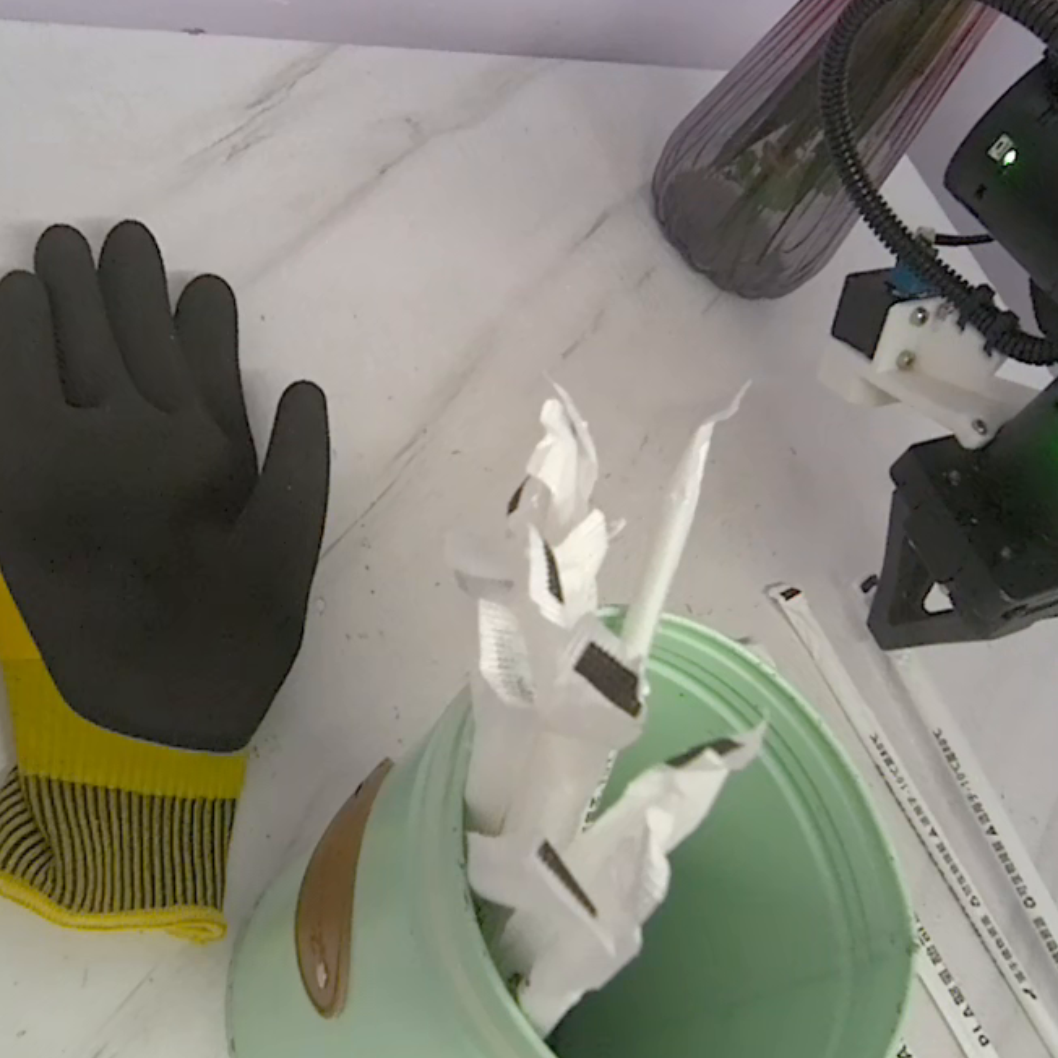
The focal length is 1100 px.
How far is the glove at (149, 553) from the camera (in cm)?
36.7
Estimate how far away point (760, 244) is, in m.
0.559
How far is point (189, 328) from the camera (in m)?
0.407
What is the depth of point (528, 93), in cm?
59.2
